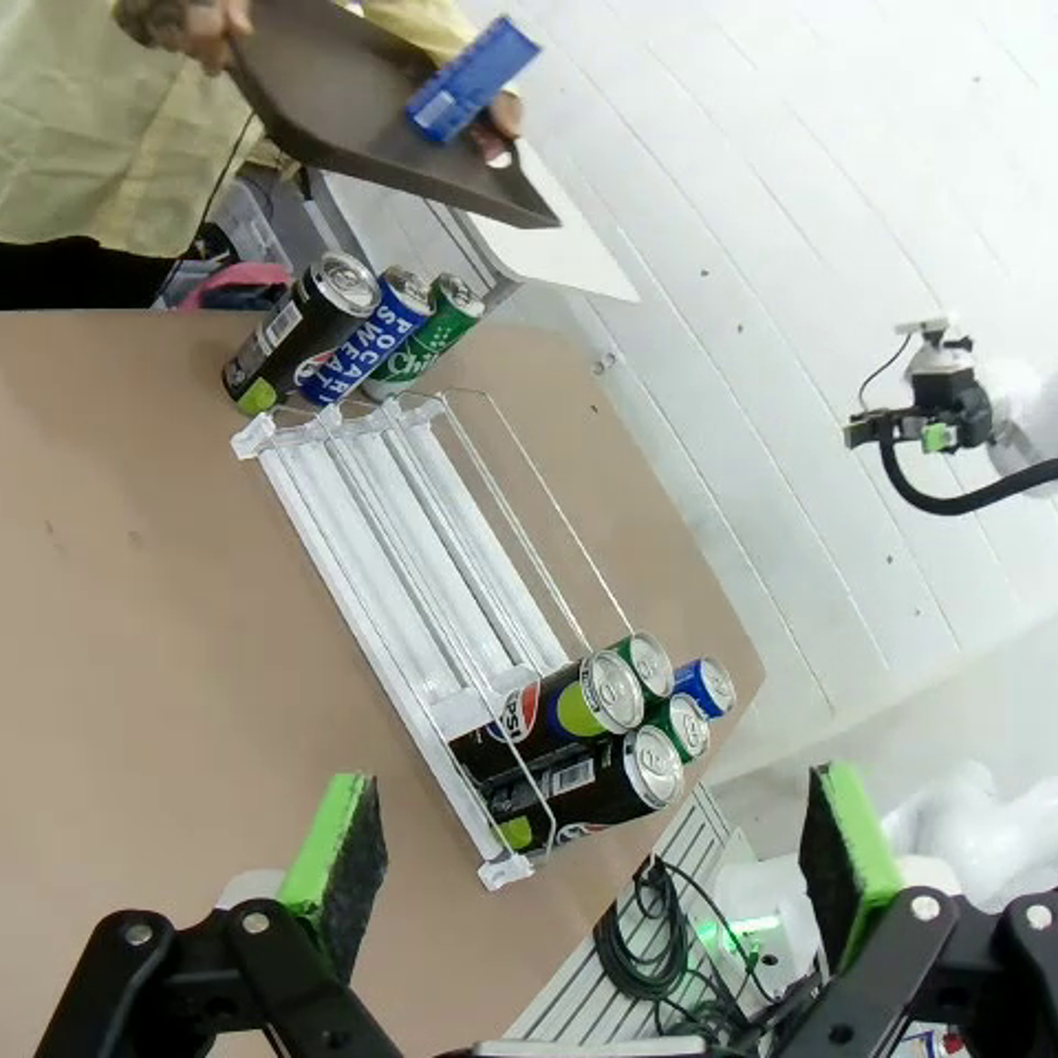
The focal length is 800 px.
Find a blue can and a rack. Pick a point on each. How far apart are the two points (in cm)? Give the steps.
Blue can: pixel (404, 307), depth ~ 58.7 cm
Rack: pixel (439, 578), depth ~ 65.5 cm
Offset across the image ~ 20.9 cm
Depth offset = 65.5 - 58.7 = 6.8 cm
Total distance = sqrt(offset across the image**2 + depth offset**2) = sqrt(20.9**2 + 6.8**2) = 22.0 cm
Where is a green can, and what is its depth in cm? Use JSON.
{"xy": [459, 309], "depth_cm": 64.6}
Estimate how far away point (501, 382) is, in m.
0.920
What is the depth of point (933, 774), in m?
1.761
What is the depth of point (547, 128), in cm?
205.3
